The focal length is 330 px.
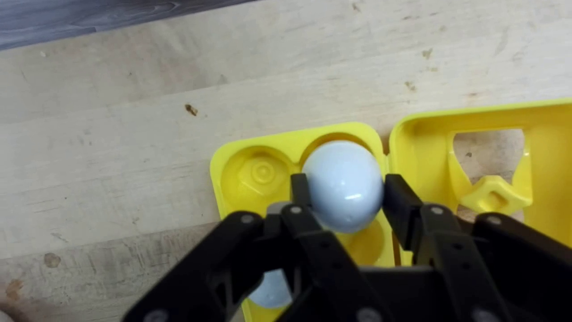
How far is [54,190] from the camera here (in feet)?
0.741

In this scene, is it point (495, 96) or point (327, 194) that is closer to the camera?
point (327, 194)

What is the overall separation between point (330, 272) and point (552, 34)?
0.222 metres

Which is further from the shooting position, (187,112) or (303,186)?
(187,112)

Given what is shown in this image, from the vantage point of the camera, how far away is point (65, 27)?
201 millimetres

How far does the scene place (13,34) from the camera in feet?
0.663

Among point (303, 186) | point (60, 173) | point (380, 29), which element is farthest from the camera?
point (60, 173)

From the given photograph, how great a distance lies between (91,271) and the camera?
0.241 meters

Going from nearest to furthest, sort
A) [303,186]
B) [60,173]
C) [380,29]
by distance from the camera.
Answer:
[303,186] < [380,29] < [60,173]

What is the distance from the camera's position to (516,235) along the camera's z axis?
0.365ft

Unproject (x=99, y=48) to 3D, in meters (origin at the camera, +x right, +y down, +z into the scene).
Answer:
(-0.117, -0.071, 0.204)

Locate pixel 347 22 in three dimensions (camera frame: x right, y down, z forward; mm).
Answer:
(37, -86, 202)

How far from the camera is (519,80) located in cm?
21.1

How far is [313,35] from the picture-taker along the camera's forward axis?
0.667 ft

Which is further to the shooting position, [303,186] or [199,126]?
[199,126]

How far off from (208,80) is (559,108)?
0.640ft

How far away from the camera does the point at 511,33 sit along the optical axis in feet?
0.669

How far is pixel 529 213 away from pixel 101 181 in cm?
27.4

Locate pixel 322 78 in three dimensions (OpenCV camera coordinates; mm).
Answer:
(22, -54, 209)

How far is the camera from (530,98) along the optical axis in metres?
0.213

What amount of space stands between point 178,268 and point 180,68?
0.150 meters

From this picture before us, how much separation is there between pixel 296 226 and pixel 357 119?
0.121 m

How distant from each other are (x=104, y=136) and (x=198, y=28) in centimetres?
9.4
